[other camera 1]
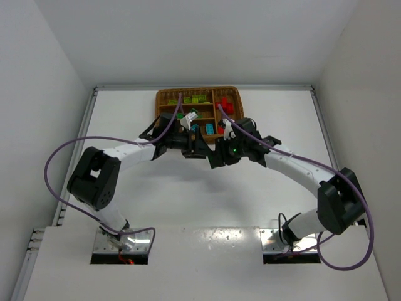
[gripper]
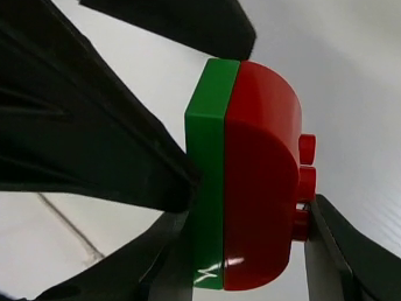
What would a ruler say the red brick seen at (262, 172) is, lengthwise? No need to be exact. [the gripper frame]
~6 centimetres
